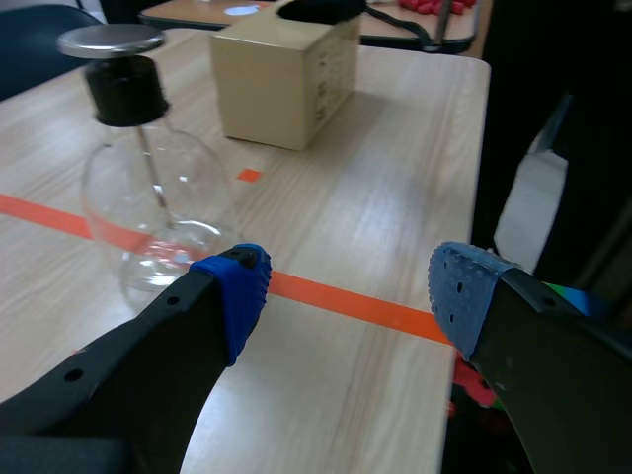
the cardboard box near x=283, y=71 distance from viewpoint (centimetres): 35
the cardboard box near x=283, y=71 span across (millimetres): 122
